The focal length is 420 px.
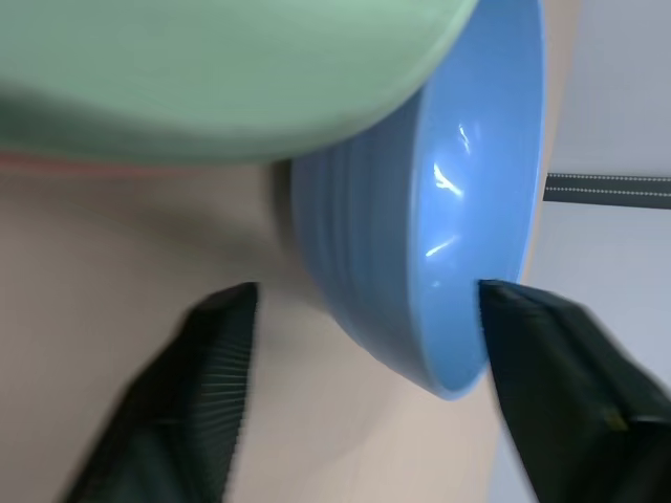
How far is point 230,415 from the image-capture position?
0.242 ft

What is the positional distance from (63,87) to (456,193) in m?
0.181

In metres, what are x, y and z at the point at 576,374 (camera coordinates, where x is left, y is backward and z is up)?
(-0.037, -0.062, -0.019)

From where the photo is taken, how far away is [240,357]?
8.1 centimetres

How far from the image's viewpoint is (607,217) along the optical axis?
669mm

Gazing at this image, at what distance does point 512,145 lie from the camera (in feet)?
0.685

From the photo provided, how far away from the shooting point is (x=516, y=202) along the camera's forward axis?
214 millimetres

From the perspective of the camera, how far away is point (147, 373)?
0.066 metres

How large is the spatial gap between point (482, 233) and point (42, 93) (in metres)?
0.195

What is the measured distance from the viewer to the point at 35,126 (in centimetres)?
7.0

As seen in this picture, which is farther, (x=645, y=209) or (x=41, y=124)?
(x=645, y=209)

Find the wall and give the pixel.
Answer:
(613,278)

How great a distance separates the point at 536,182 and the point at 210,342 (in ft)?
0.646

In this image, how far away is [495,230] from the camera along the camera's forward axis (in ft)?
0.705

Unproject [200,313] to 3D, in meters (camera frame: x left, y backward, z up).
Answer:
(0.024, -0.078, -0.012)

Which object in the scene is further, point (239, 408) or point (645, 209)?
point (645, 209)
